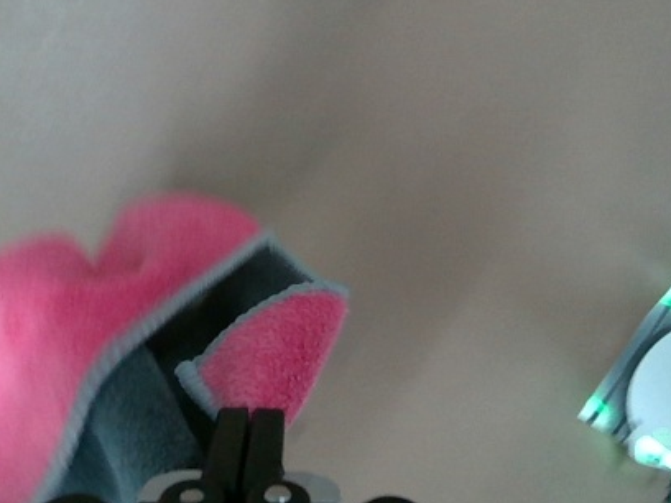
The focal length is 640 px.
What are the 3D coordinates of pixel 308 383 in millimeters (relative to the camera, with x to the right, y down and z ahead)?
(-8, 40, 197)

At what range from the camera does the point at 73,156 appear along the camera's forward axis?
474mm

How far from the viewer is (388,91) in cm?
53.3

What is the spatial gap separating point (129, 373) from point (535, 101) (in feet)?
1.619

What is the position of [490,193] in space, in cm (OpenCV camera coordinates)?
(14.1, -5.4, 58.8)

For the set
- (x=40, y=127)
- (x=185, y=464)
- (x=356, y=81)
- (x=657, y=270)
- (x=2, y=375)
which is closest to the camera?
(x=185, y=464)

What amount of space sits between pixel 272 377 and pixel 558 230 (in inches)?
19.50

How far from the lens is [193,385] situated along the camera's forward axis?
0.566ft

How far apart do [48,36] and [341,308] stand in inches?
13.91

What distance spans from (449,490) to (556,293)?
0.226 m

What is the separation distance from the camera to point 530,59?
563 mm

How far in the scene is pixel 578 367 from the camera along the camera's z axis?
2.210ft

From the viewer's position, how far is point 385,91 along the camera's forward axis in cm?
53.2

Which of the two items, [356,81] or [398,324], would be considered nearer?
[356,81]

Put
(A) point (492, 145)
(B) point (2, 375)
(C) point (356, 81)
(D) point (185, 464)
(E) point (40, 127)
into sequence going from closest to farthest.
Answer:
(D) point (185, 464) < (B) point (2, 375) < (E) point (40, 127) < (C) point (356, 81) < (A) point (492, 145)

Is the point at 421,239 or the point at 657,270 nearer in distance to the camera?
the point at 421,239

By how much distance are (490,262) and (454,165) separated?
102 millimetres

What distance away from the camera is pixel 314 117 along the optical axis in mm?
521

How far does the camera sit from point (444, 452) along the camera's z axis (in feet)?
2.147

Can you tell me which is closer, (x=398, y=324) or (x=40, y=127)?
(x=40, y=127)

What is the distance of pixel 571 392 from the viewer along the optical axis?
2.232 feet

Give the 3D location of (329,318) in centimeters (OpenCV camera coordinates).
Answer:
(-0.2, 2.2, 21.7)

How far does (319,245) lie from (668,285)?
37.7 cm
